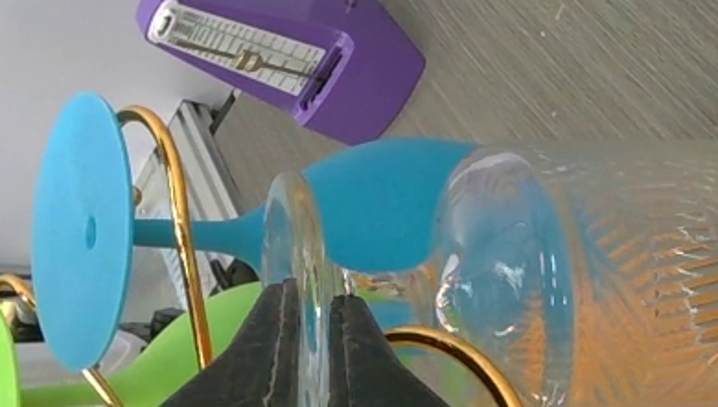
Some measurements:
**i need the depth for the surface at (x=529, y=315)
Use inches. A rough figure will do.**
Around 6 in

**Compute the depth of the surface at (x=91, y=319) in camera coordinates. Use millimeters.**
Around 214 mm

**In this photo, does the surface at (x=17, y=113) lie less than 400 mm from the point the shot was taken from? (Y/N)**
N

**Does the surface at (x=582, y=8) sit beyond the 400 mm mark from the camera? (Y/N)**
Y

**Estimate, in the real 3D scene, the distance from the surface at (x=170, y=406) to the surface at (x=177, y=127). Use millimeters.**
Around 812 mm

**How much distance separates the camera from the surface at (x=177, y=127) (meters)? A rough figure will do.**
Around 0.87 m

